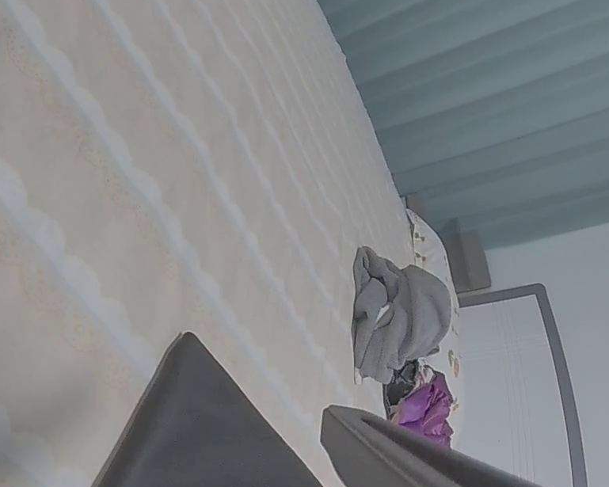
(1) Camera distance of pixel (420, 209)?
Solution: 187cm
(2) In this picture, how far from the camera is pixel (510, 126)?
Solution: 161cm
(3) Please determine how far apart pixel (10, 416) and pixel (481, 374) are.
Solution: 155cm
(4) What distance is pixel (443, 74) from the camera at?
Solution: 152cm
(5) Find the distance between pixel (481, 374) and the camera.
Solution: 145cm
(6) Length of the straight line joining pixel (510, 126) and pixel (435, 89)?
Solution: 34cm
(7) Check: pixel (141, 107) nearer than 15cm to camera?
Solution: no
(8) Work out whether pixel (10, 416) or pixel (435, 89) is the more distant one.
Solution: pixel (435, 89)
